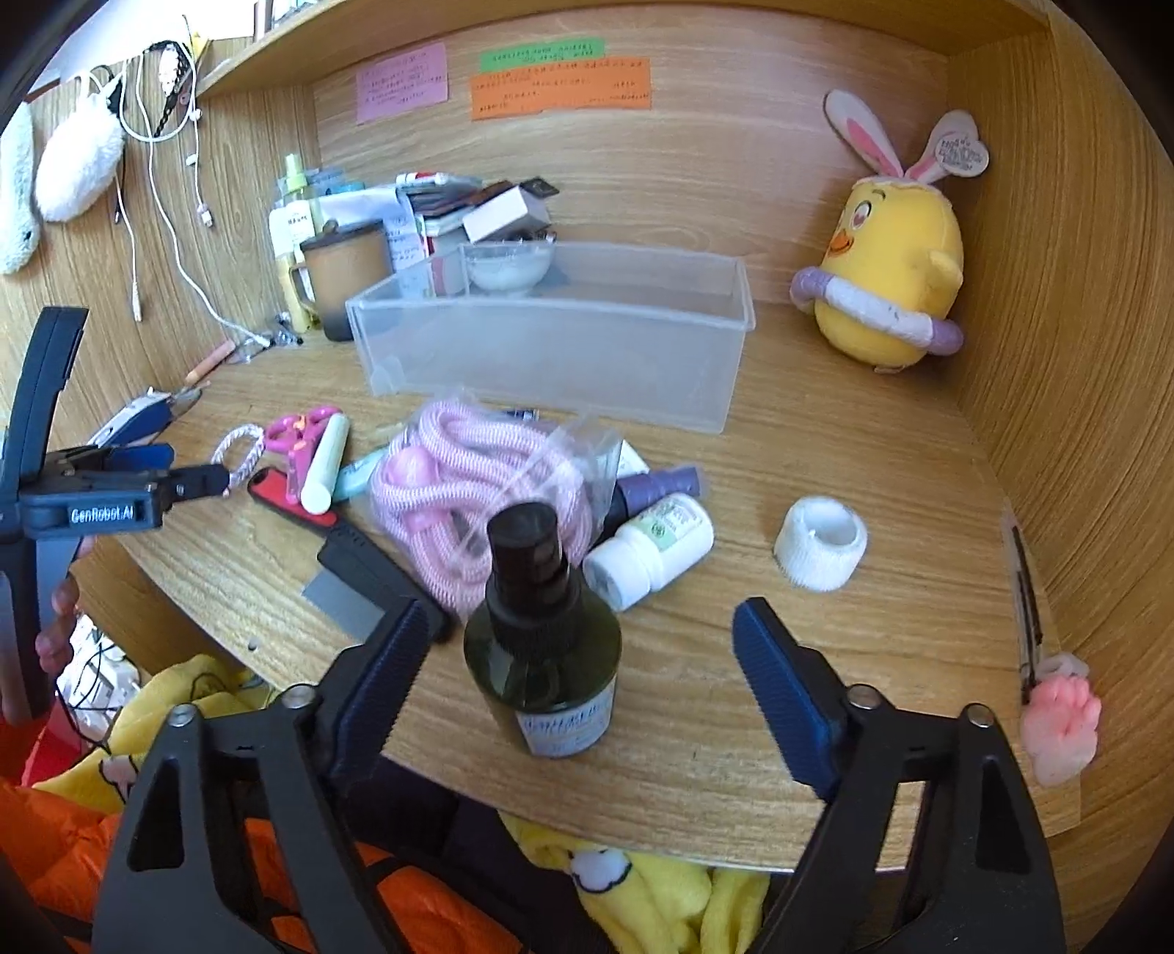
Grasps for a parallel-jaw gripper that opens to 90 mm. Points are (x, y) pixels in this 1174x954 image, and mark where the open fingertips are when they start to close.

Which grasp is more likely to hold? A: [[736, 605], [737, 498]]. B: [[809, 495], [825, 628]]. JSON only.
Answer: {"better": "B", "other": "misses"}

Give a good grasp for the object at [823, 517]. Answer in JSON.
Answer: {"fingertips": [[759, 523], [871, 584]]}

